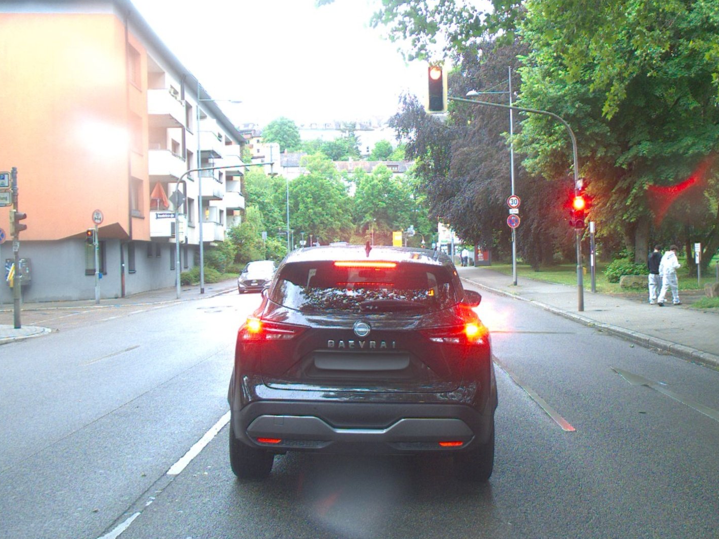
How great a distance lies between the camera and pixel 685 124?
31658 millimetres

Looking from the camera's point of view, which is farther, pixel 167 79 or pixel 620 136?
pixel 167 79

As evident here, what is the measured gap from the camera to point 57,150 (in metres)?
33.8

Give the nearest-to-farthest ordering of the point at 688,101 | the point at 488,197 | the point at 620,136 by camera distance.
the point at 688,101
the point at 620,136
the point at 488,197

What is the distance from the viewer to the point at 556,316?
2174 centimetres

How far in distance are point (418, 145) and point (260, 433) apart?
58958 millimetres

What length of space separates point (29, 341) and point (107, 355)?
4658 mm

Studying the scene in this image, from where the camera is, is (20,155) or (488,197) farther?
(488,197)

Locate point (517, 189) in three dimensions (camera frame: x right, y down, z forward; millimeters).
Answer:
(9156, -4446, 47247)

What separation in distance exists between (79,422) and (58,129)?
28172 mm

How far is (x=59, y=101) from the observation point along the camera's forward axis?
33.8m

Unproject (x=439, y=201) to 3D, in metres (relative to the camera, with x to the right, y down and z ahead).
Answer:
(6.17, -5.00, 63.36)

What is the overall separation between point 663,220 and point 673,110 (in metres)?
8.18

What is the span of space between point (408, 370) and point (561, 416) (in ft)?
12.1

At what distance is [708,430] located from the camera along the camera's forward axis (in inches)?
294

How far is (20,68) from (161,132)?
1054cm

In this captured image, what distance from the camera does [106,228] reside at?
34.1 m

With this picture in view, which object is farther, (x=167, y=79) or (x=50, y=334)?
(x=167, y=79)

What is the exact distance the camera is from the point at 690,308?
21.2 meters

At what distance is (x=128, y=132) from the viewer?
35560 mm

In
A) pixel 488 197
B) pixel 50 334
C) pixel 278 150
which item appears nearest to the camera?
pixel 50 334

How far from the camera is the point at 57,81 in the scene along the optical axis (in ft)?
111

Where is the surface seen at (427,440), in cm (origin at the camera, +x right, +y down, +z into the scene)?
(42, 100, 505)
